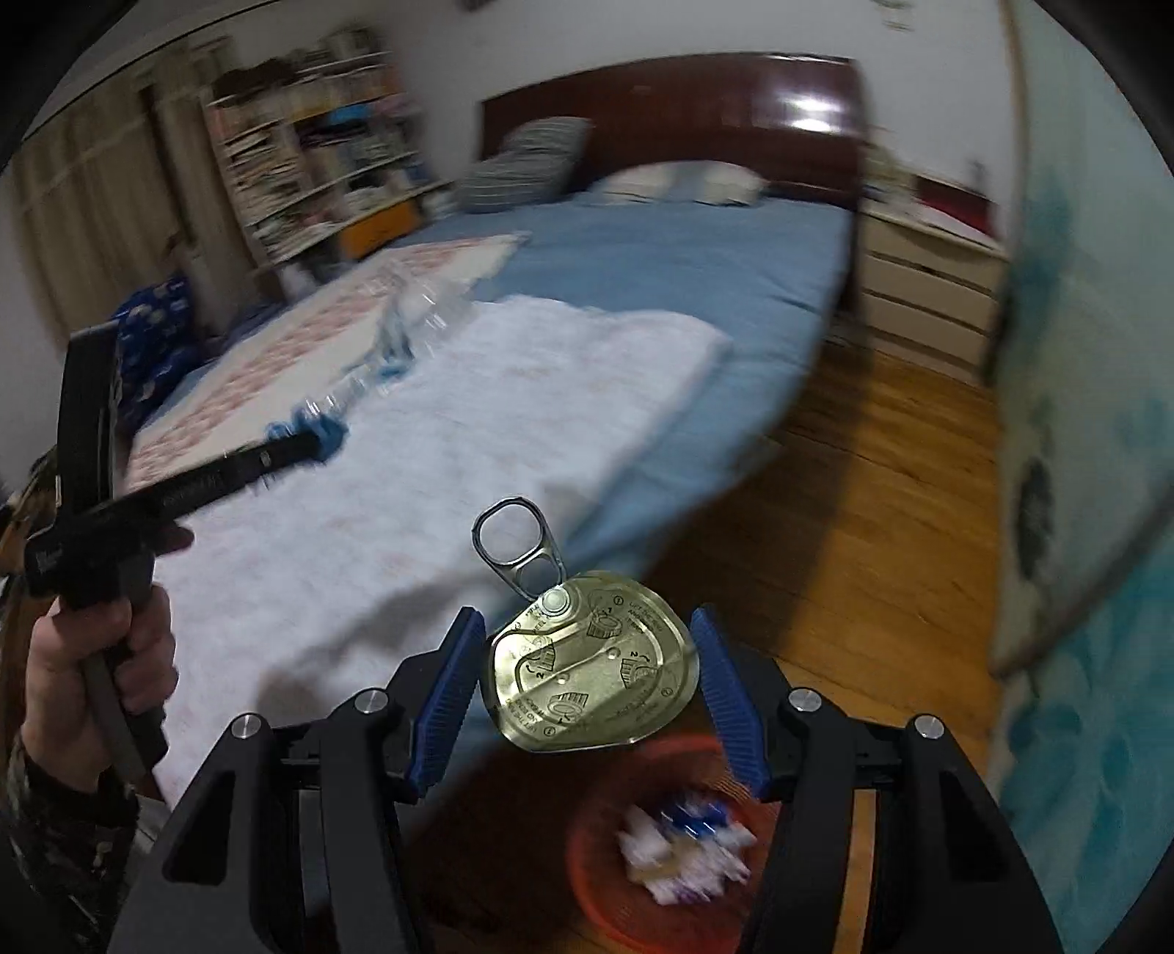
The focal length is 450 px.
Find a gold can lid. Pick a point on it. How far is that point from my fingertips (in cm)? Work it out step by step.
Where the fingertips would meet: at (591, 627), depth ≈ 12.9 cm
Gold can lid: at (594, 673), depth ≈ 10.4 cm
Forward = object depth − fingertip depth = 10.4 − 12.9 = -2.5 cm
Right of the fingertips ≈ 0.1 cm
Down from the fingertips ≈ 0.5 cm
Distance = √(forward² + right² + down²) = √((-2.5)² + 0.1² + 0.5²) = 2.6 cm
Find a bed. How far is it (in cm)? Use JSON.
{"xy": [439, 455], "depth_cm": 46.6}
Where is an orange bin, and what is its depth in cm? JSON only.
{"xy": [610, 887], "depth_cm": 39.9}
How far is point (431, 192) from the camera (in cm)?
197.7
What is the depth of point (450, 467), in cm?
44.3
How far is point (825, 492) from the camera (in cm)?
93.9
